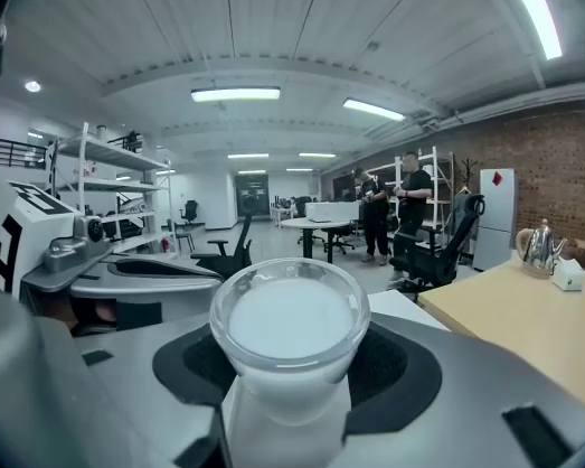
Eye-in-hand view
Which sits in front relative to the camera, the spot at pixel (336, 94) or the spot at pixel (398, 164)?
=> the spot at pixel (336, 94)
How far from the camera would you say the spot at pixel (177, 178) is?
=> 18.3 feet
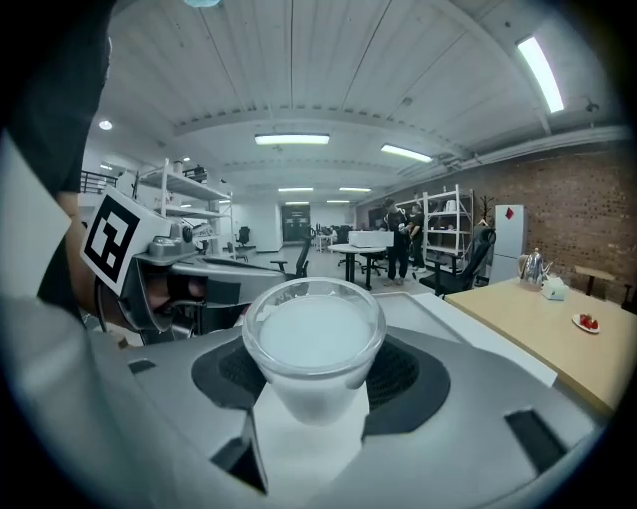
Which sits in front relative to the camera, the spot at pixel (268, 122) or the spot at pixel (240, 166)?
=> the spot at pixel (268, 122)
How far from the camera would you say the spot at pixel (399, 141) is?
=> 7.8 feet
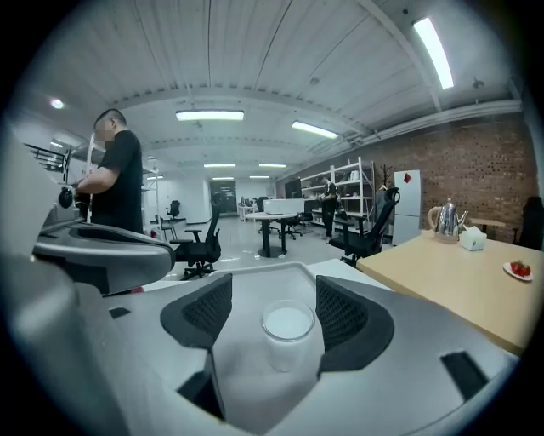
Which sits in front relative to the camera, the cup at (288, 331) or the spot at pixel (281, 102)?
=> the cup at (288, 331)
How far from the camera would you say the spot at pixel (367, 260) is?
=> 1.3 feet
